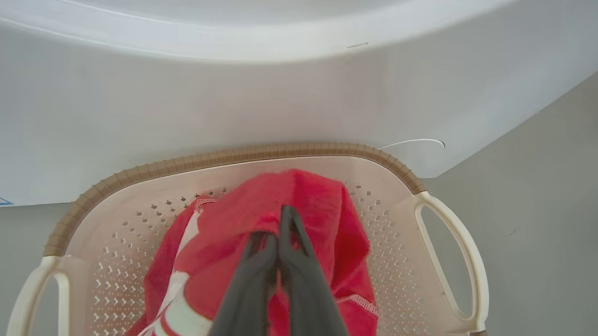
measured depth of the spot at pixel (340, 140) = 22.7 centimetres.
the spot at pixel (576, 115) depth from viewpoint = 53.1 centimetres.
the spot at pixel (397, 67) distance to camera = 16.2 centimetres.
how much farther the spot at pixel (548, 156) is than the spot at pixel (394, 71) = 29.6 centimetres.
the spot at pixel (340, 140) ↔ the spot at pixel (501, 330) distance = 30.0 centimetres.
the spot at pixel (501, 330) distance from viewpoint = 31.4 centimetres.
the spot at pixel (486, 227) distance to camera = 37.3 centimetres.
